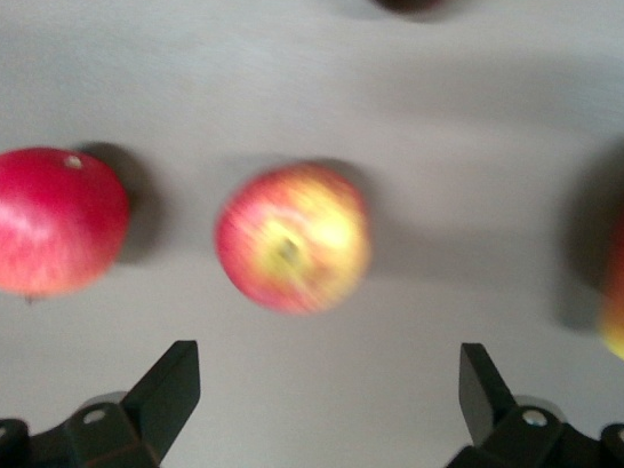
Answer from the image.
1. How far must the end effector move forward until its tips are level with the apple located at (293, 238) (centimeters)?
4.0 cm
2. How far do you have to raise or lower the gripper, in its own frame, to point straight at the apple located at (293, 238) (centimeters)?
up by 4.1 cm
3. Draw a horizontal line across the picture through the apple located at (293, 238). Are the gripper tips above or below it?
below
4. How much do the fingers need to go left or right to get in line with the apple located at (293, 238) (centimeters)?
left by 1.9 cm
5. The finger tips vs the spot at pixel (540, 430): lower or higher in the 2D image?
higher
